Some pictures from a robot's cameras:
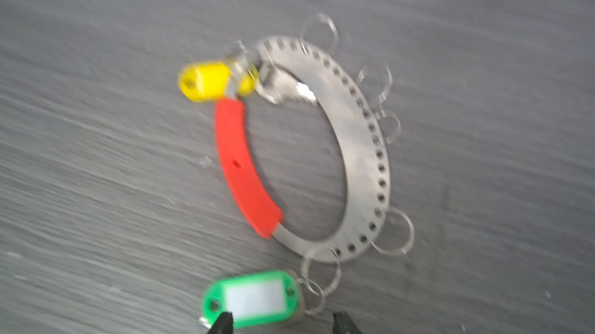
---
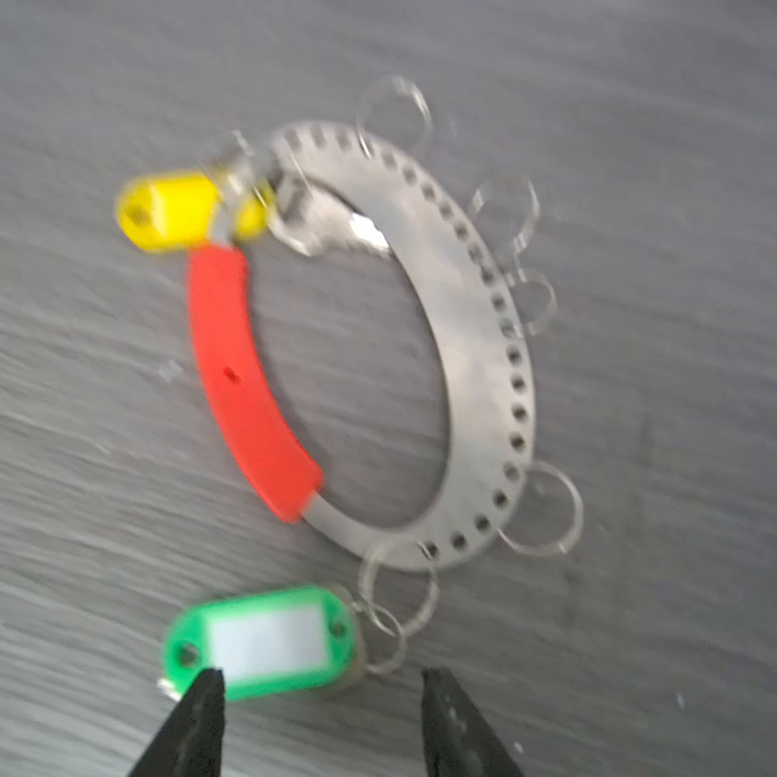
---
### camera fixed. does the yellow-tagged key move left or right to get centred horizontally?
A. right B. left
A.

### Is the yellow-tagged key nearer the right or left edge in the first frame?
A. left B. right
A.

